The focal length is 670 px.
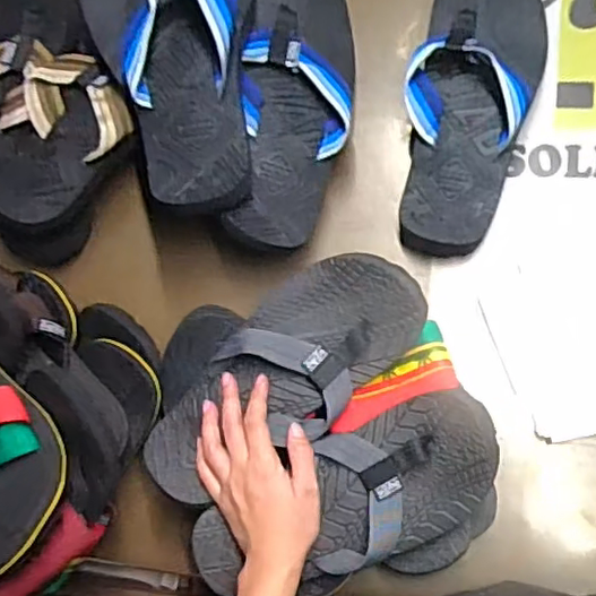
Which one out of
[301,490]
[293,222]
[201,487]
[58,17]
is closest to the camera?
[301,490]

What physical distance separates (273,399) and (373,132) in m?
0.29

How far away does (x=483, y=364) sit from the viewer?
59.3cm

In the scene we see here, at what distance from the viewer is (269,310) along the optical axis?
0.56 metres

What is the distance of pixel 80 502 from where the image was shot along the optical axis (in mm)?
510

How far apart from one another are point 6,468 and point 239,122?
1.092ft

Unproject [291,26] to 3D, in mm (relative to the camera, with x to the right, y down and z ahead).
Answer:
(-2, -236, 661)

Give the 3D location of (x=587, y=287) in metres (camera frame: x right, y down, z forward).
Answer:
(0.261, -0.006, 0.591)

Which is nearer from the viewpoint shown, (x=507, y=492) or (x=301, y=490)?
(x=301, y=490)

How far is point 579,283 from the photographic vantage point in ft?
1.95

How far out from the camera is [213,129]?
595mm

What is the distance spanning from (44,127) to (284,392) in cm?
34.5

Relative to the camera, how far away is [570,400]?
22.22 inches

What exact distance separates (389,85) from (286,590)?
478 mm

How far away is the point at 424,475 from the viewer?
50.2cm

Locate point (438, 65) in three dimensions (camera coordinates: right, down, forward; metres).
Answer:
(0.131, -0.205, 0.648)

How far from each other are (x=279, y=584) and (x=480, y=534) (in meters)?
0.19

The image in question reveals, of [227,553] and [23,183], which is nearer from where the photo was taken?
[227,553]

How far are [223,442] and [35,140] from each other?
347mm

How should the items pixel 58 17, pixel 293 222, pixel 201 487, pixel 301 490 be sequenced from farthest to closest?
pixel 58 17, pixel 293 222, pixel 201 487, pixel 301 490

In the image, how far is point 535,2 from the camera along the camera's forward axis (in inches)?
25.34

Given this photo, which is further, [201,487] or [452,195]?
[452,195]

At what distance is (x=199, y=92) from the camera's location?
0.60 meters
